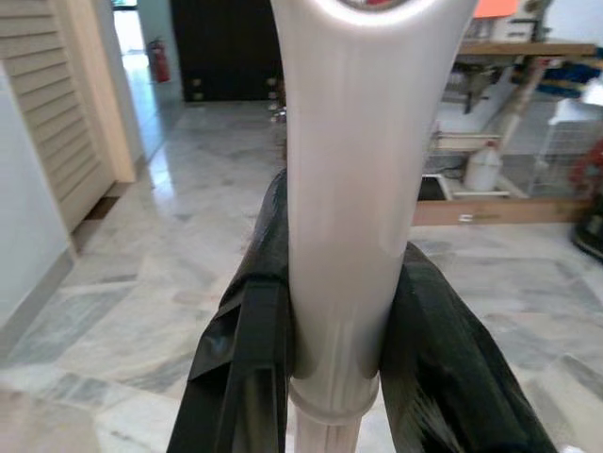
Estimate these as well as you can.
| 3D distance between the spot at (351, 371) and the spot at (465, 315) (m) | 0.029 |
| depth reading for the spot at (286, 248) (m) | 0.076 |
| the spot at (351, 371) camera distance (m) | 0.080 |
